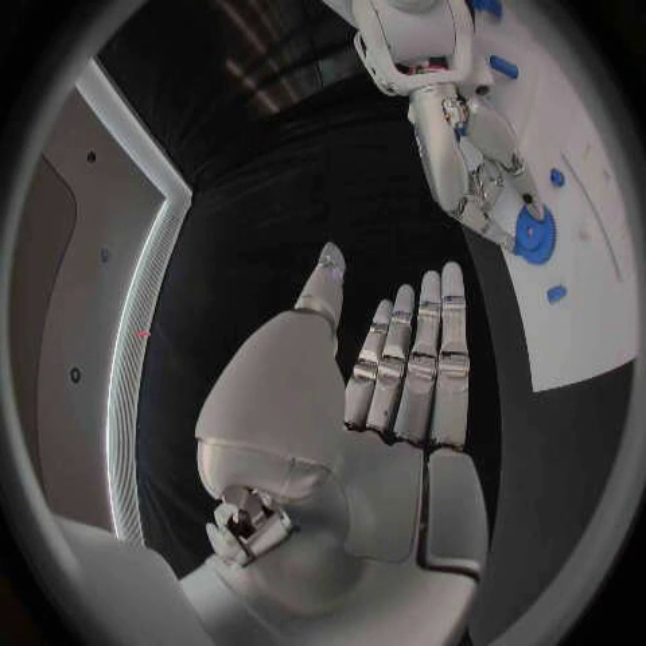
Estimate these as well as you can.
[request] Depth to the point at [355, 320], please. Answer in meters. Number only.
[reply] 0.62
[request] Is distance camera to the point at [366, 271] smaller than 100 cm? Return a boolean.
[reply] True
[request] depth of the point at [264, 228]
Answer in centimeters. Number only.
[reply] 89
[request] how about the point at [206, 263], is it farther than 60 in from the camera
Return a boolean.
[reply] False
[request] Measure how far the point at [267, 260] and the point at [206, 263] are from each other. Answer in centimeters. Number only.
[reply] 48
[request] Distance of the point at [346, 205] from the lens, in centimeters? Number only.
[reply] 79
